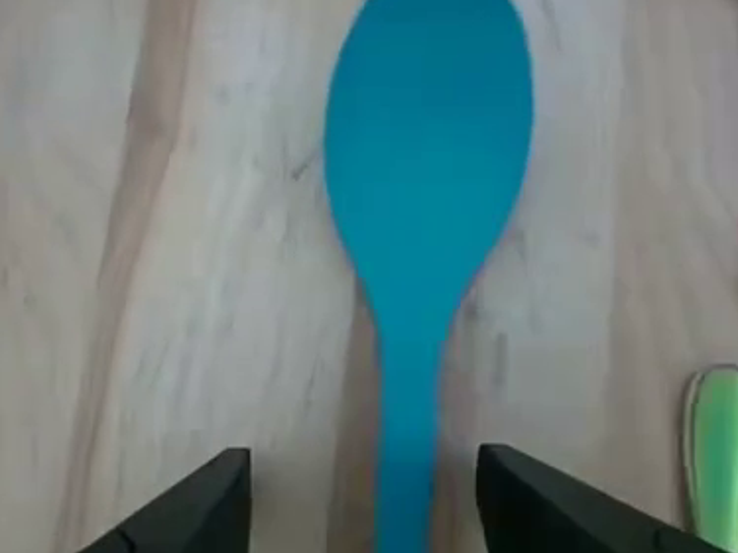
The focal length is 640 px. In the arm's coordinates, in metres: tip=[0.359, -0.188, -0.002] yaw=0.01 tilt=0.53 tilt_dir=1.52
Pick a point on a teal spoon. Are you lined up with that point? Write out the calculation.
Teal spoon: at (424, 231)
Going straight down, the gripper lands at: (357, 466)
Error right in the picture ~ 0.010 m
Error up in the picture ~ 0.039 m
Picture right, in the arm's axes = (cos(yaw), sin(yaw)) = (cos(0.01), sin(0.01)) = (1.000, 0.010)
Picture up, in the arm's axes = (-sin(yaw), cos(yaw)) = (-0.010, 1.000)
Move = error right * picture right + error up * picture up = 0.010 * (1.000, 0.010) + 0.039 * (-0.010, 1.000) = (0.010, 0.039) m
Goal = tip + move = (0.359, -0.188) + (0.010, 0.039) = (0.369, -0.149) m
Length of the move = sqrt(0.010**2 + 0.039**2) = 0.040 m
Lined up (within 0.02 m)? 0.040 >= 0.02, so no
